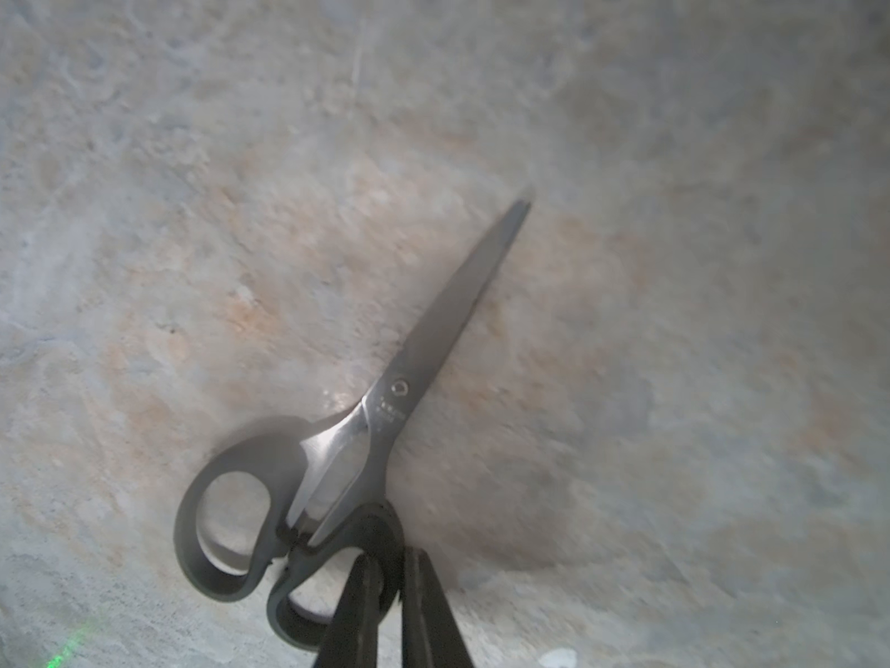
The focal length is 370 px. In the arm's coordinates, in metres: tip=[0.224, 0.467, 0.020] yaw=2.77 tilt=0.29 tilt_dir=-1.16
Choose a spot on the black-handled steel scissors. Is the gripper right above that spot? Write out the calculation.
Black-handled steel scissors: at (285, 457)
Spot straight below the gripper: (396, 559)
Error right in the image ~ -0.028 m
Error up in the image ~ 0.023 m
Image right, in the arm's axes = (cos(yaw), sin(yaw)) = (cos(2.77), sin(2.77)) = (-0.932, 0.363)
Image up, in the arm's axes = (-sin(yaw), cos(yaw)) = (-0.363, -0.932)
Move = error right * image right + error up * image up = -0.028 * (-0.932, 0.363) + 0.023 * (-0.363, -0.932) = (0.018, -0.032) m
Target = tip + move = (0.224, 0.467) + (0.018, -0.032) = (0.242, 0.435) m
Length of the move = sqrt(0.018**2 + (-0.032)**2) = 0.037 m
Lined up (within 0.02 m)? 0.037 >= 0.02, so no
